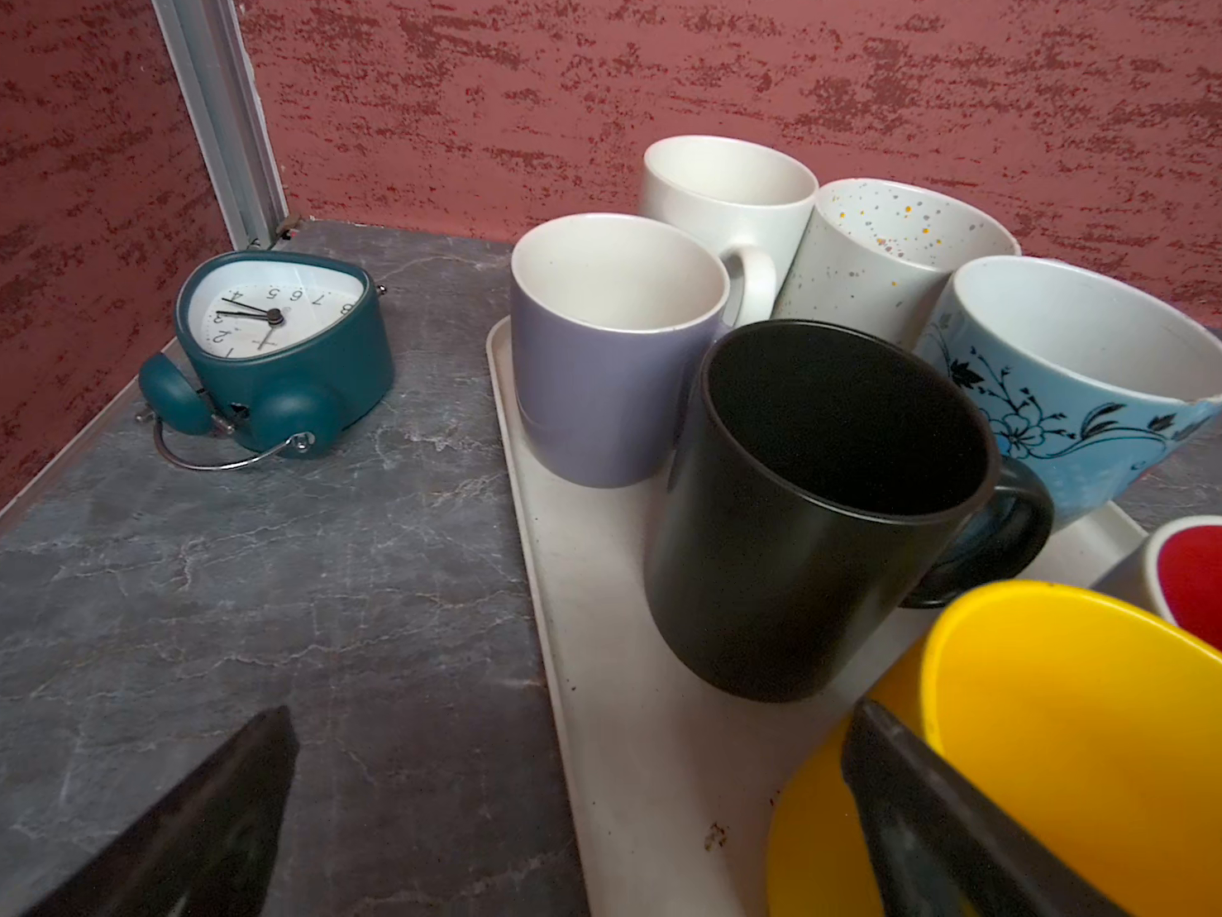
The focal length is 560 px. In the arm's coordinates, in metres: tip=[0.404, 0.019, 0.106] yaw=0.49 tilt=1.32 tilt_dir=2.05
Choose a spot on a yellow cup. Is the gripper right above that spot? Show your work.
Yellow cup: pixel (1172, 777)
Going straight down, the gripper lands at: (542, 888)
Error right in the picture ≈ 0.130 m
Error up in the picture ≈ 0.004 m
Picture right, in the arm's axes = (cos(yaw), sin(yaw)) = (cos(0.49), sin(0.49)) = (0.882, 0.471)
Picture up, in the arm's axes = (-sin(yaw), cos(yaw)) = (-0.471, 0.882)
Move = error right × picture right + error up × picture up = 0.130 × (0.882, 0.471) + 0.004 × (-0.471, 0.882) = (0.113, 0.065) m
New position = tip + move = (0.404, 0.019) + (0.113, 0.065) = (0.517, 0.084) m
Length of the move = √(0.113² + 0.065²) = 0.130 m
Lined up (within 0.02 m)? 0.130 ≥ 0.02, so no
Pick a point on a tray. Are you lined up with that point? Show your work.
Tray: pixel (682, 757)
Going straight down, the gripper lands at: (542, 888)
Error right in the picture ≈ 0.044 m
Error up in the picture ≈ 0.032 m
Picture right, in the arm's axes = (cos(yaw), sin(yaw)) = (cos(0.49), sin(0.49)) = (0.882, 0.471)
Picture up, in the arm's axes = (-sin(yaw), cos(yaw)) = (-0.471, 0.882)
Move = error right × picture right + error up × picture up = 0.044 × (0.882, 0.471) + 0.032 × (-0.471, 0.882) = (0.024, 0.049) m
New position = tip + move = (0.404, 0.019) + (0.024, 0.049) = (0.428, 0.068) m
Length of the move = √(0.024² + 0.049²) = 0.055 m
Lined up (within 0.02 m)? 0.055 ≥ 0.02, so no
